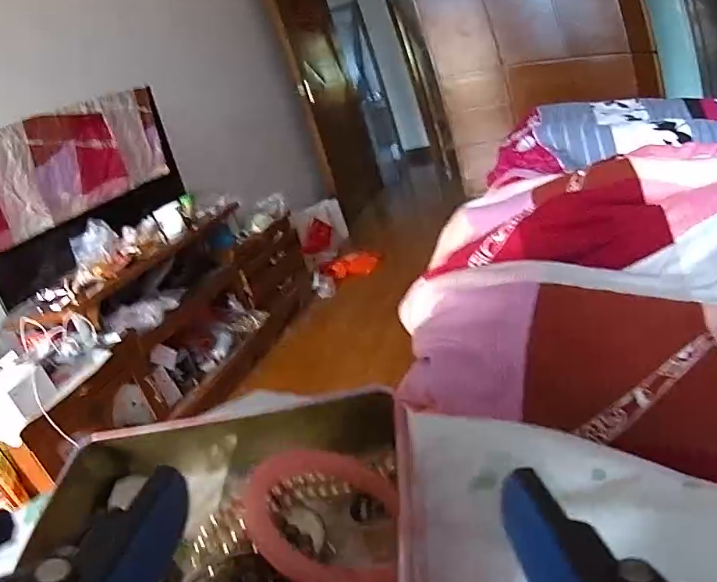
In three-dimensional space, how far apart are the surface at (320, 220) and the surface at (38, 99), in metres? Tell me briefly.
They're about 1.7 m apart.
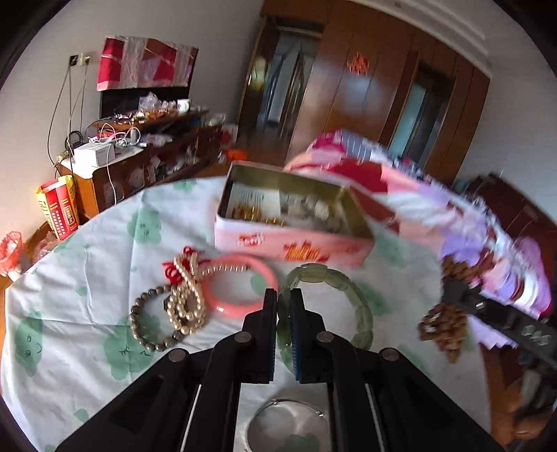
In three-dimensional space, how far apart are the surface at (287, 296) and the surface at (195, 159), in metres? Tell me briefly.
They're about 1.8 m apart.
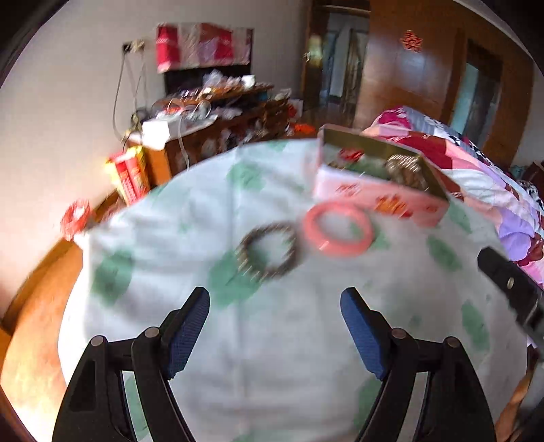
In three-dimensional space, how far apart are the surface at (173, 343) and the surface at (158, 325), in metres? Tell me briefly.
They're about 0.1 m apart.
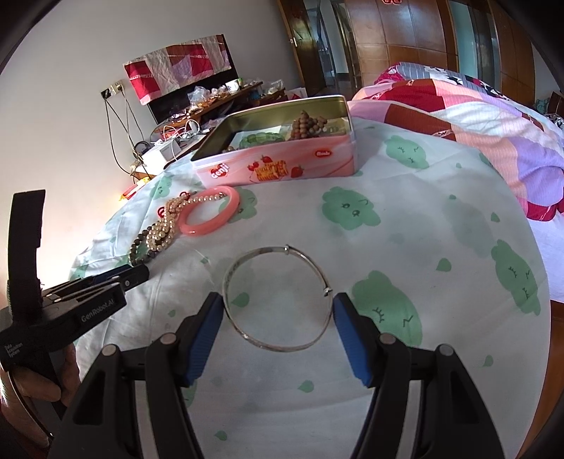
In three-dimensional space, how far apart are the surface at (453, 227) and the surface at (191, 188), in metres? Tell me briefly.
They're about 0.3 m apart.
